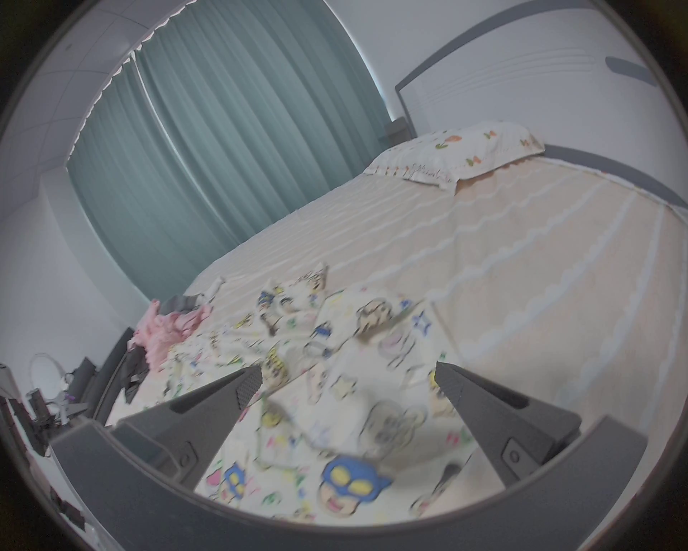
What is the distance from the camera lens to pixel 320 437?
122mm

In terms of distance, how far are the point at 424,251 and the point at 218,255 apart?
1.851m

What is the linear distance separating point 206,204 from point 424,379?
1.834m

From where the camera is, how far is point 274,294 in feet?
1.120

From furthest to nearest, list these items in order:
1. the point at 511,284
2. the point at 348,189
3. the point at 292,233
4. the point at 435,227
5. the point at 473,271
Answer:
the point at 348,189 → the point at 292,233 → the point at 435,227 → the point at 473,271 → the point at 511,284

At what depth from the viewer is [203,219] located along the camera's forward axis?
4.452ft

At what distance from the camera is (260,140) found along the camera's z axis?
112.7 centimetres

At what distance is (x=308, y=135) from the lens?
1172 millimetres

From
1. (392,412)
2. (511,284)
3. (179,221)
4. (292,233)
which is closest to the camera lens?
(392,412)

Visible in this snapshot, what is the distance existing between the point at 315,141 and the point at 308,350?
58.97 inches

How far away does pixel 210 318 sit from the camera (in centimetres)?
45.8

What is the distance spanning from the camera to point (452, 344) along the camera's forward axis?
0.143 m

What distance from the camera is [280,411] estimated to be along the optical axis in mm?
157

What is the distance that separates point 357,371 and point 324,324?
0.069 meters

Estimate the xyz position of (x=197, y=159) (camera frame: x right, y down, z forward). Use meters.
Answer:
(-1.179, -0.930, 1.093)

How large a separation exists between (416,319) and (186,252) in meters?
2.110

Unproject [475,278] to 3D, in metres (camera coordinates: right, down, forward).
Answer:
(0.145, 0.003, 0.178)

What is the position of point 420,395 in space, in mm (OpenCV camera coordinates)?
(57, 89, 117)

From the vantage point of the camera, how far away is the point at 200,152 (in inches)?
42.13

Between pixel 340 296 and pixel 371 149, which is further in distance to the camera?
pixel 371 149

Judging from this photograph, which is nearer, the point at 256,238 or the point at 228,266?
the point at 228,266

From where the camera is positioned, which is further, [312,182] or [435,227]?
[312,182]

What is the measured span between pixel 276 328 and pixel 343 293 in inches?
4.53
